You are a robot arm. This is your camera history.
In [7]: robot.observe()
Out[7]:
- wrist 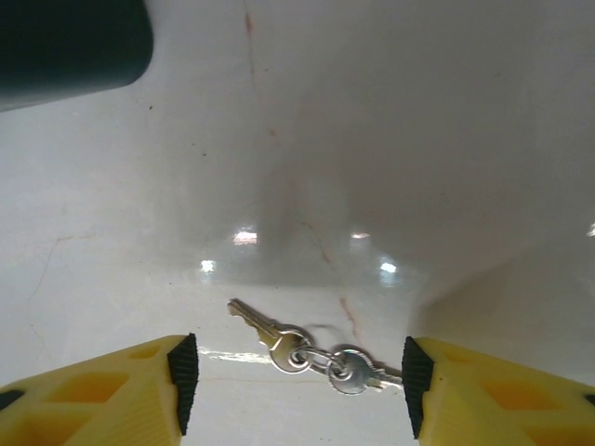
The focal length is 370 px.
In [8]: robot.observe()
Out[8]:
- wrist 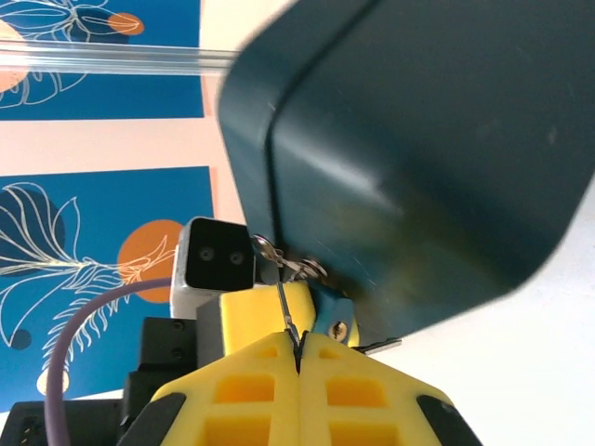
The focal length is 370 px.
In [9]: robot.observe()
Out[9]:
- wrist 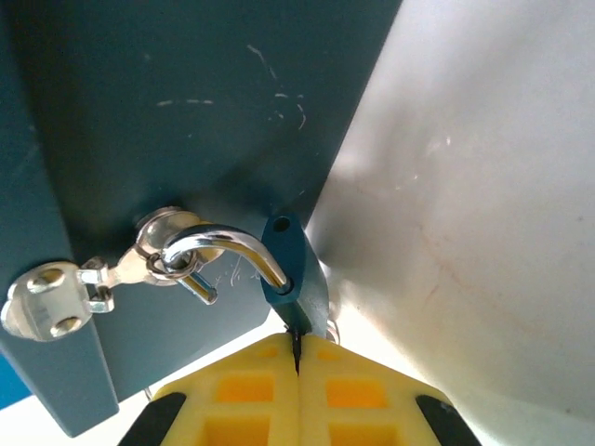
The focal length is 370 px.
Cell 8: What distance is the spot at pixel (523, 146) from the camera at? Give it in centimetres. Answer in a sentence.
Its depth is about 6.6 centimetres.

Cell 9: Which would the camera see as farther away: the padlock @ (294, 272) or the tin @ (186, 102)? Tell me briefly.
The padlock, I'd say.

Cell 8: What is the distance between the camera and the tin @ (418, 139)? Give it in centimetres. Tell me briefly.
Maybe 6.5 centimetres.

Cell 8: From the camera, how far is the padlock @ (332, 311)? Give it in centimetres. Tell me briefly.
Around 11.7 centimetres.

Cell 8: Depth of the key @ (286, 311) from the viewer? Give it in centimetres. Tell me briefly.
12.3 centimetres, roughly.

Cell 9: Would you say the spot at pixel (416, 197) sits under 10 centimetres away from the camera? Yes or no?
yes

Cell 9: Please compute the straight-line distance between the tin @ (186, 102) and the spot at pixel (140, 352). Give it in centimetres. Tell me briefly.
7.5 centimetres or so.

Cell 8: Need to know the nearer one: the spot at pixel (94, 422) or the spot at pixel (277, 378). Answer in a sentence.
The nearer one is the spot at pixel (277, 378).

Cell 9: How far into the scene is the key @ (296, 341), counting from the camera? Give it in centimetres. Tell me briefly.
Roughly 8.5 centimetres from the viewpoint.

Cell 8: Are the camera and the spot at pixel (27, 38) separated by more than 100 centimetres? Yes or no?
no

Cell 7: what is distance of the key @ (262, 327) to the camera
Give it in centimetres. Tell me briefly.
Roughly 11.5 centimetres from the viewpoint.

